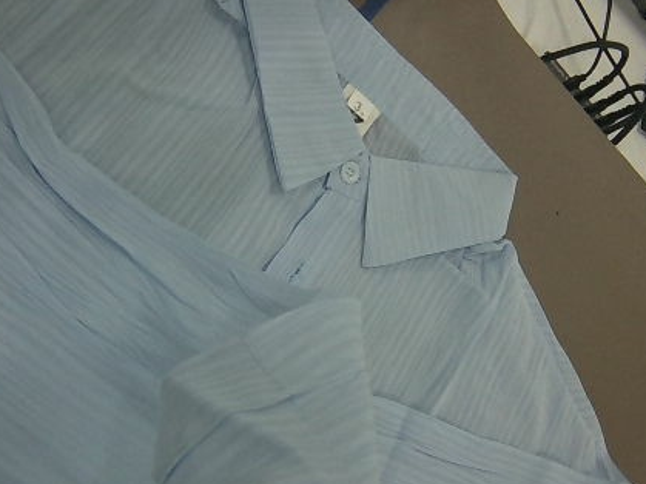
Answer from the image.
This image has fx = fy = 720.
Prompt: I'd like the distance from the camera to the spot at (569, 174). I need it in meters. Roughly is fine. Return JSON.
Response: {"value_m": 0.50}

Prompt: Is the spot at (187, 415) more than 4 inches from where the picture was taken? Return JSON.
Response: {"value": true}

